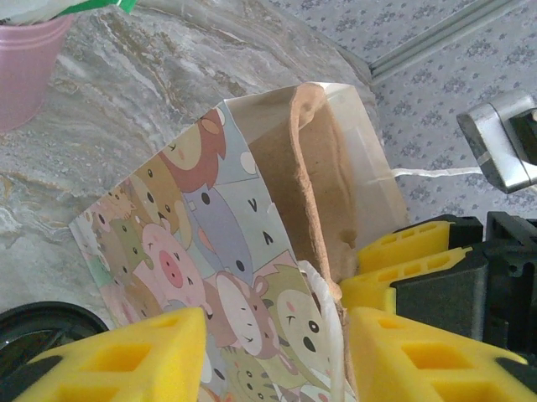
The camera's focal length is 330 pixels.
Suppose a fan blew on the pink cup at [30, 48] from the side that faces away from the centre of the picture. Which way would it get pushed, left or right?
right
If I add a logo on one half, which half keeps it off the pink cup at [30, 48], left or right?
right
